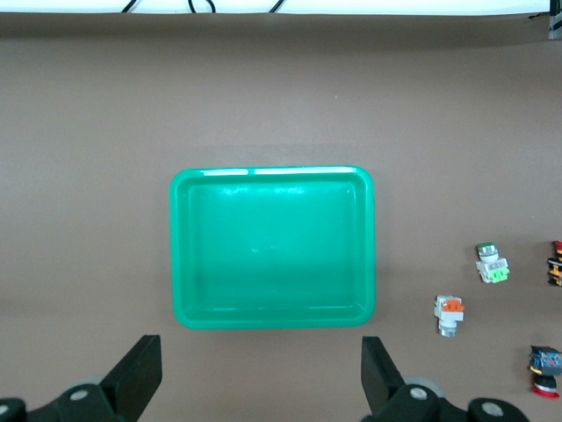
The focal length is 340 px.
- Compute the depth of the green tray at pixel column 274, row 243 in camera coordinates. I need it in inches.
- Estimated at 22.9 inches.
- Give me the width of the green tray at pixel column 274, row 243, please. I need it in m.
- Just about 0.329 metres.
